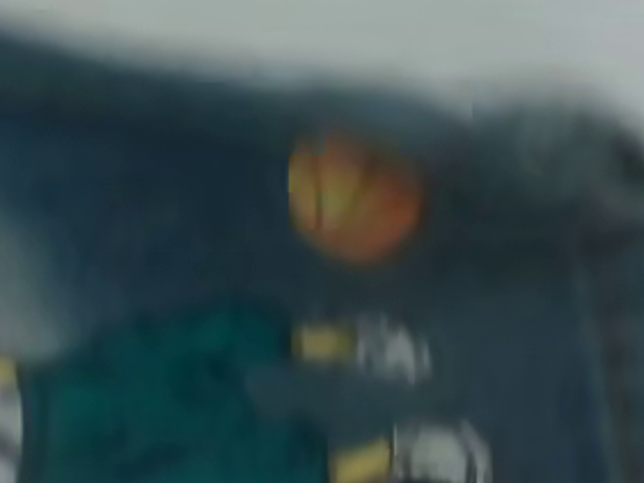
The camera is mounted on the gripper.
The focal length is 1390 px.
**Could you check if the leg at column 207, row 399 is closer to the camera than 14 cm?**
No.

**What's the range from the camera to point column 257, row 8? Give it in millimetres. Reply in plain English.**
The camera is separated from point column 257, row 8 by 347 mm.

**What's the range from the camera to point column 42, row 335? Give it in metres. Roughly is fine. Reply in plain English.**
Point column 42, row 335 appears at a camera distance of 0.28 m.

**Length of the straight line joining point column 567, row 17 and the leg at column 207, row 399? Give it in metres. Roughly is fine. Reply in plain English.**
The estimated distance from the leg at column 207, row 399 to point column 567, row 17 is 0.14 m.

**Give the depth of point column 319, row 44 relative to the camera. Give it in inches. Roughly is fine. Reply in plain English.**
The camera sees point column 319, row 44 at a depth of 13 in.

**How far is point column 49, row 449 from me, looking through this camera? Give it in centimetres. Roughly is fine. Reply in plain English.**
From the lens, point column 49, row 449 is about 26 cm away.

